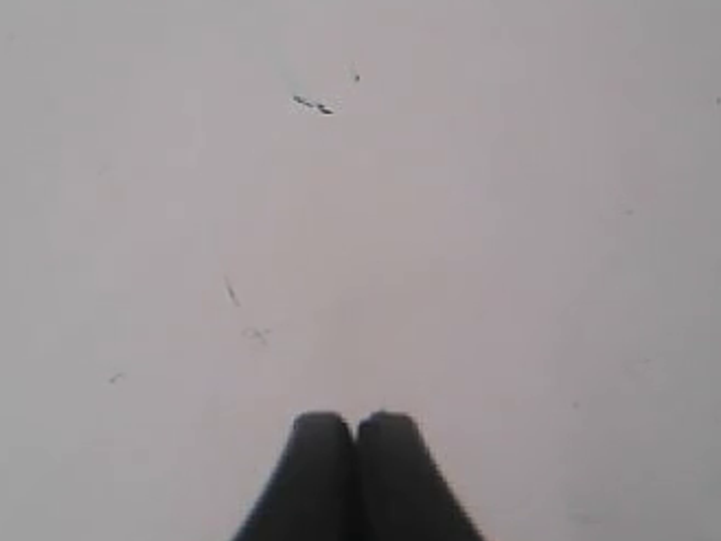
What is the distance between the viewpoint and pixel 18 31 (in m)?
0.350

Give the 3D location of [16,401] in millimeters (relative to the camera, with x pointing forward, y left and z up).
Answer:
(262, 83, -32)

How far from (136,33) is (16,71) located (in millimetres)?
40

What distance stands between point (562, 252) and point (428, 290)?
0.035 m

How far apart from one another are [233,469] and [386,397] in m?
0.038

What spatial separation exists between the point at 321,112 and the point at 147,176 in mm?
53

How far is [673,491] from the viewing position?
0.231m

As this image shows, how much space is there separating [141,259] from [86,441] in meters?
0.053

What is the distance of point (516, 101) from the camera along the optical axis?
1.005 feet

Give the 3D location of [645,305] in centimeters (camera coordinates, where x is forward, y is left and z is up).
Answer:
(26.0, -6.8, -0.8)

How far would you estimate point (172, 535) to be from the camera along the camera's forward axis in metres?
0.237

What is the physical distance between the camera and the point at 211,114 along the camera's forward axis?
0.316m

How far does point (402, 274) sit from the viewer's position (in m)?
0.273

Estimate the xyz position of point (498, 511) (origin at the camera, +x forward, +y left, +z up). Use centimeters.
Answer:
(23.2, -2.9, -5.1)

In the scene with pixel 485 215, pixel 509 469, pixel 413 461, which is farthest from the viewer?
pixel 485 215

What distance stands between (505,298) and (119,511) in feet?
0.337

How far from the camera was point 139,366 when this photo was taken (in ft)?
0.867

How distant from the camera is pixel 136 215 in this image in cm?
29.4

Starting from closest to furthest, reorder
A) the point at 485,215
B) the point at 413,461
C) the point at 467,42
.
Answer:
the point at 413,461 → the point at 485,215 → the point at 467,42

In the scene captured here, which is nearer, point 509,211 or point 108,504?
point 108,504

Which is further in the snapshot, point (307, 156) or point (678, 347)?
point (307, 156)

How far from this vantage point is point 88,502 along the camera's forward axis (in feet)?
0.800

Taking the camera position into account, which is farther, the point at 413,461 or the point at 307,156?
the point at 307,156
